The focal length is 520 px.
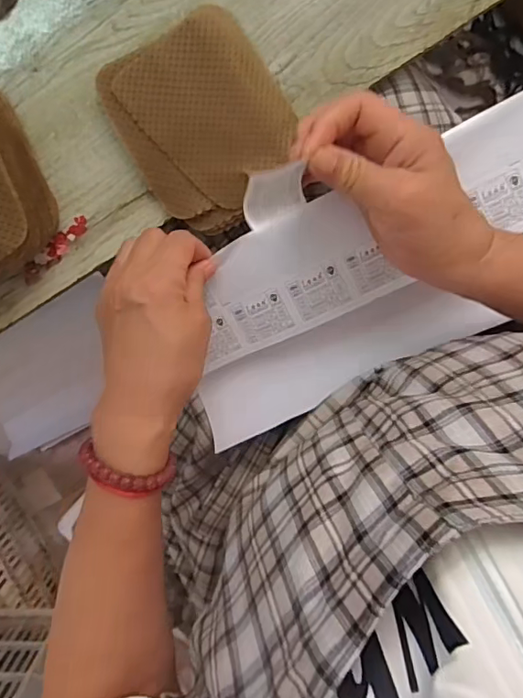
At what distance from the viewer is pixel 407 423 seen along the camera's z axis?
0.267 meters

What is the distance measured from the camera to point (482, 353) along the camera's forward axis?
0.983 ft

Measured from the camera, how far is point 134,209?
0.376 m

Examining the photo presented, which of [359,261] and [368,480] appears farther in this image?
[359,261]

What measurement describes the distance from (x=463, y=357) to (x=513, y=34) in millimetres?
780

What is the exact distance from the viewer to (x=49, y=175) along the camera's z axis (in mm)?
368

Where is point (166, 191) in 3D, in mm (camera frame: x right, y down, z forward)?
(-70, -115, 362)

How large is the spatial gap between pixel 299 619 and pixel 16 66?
394 mm

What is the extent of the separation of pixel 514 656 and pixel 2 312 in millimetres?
369

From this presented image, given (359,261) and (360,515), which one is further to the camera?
(359,261)

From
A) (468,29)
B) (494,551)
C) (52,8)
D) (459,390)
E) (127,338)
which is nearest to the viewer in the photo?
(494,551)

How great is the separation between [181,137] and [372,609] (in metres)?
0.296

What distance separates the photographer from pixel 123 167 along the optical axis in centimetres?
36.8

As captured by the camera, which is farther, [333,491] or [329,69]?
[329,69]

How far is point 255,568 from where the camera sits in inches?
10.45

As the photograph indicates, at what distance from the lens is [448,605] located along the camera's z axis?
0.203 meters

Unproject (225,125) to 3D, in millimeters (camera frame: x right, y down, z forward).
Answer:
(-25, -158, 348)

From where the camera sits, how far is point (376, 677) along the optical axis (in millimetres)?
209

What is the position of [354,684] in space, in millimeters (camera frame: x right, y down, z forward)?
(32, 118, 209)

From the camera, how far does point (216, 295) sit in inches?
14.89

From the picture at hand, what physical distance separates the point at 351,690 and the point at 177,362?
0.553 feet

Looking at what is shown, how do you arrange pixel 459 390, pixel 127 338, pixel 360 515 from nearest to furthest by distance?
pixel 360 515 → pixel 459 390 → pixel 127 338

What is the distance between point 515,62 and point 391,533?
0.885m
